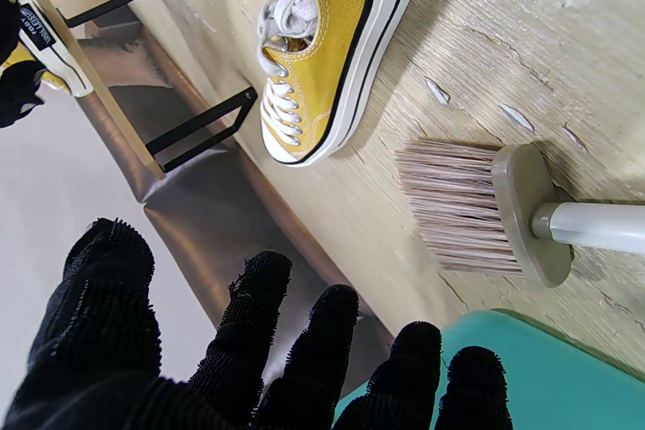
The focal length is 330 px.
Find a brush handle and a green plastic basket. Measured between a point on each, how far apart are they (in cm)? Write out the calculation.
Brush handle: at (609, 229), depth ≈ 11.8 cm
Green plastic basket: at (561, 371), depth ≈ 17.5 cm
Difference across the image ≈ 8.4 cm
Depth difference = 17.5 - 11.8 = 5.7 cm
Distance = sqrt(difference across the image^2 + depth difference^2) = sqrt(8.4^2 + 5.7^2) = 10.2 cm
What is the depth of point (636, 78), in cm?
10.5
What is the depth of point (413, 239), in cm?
27.7
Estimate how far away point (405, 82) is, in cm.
19.2
